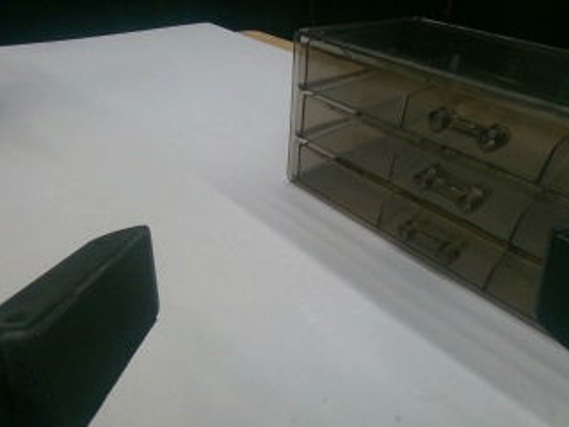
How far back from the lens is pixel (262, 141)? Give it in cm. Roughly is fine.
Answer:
~33 centimetres
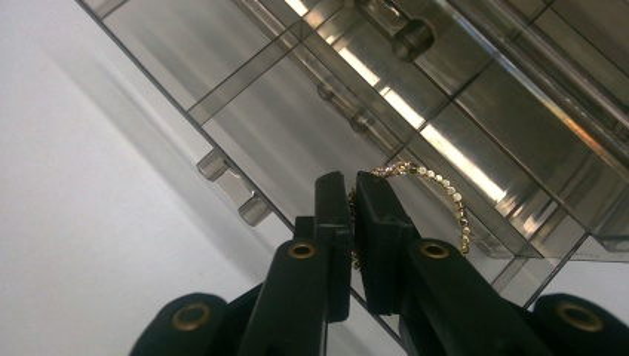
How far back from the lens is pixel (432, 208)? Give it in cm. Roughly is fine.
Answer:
~18 centimetres
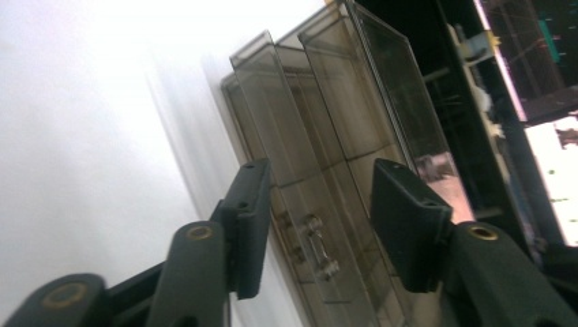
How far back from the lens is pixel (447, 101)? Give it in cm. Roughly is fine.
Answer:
~146 centimetres
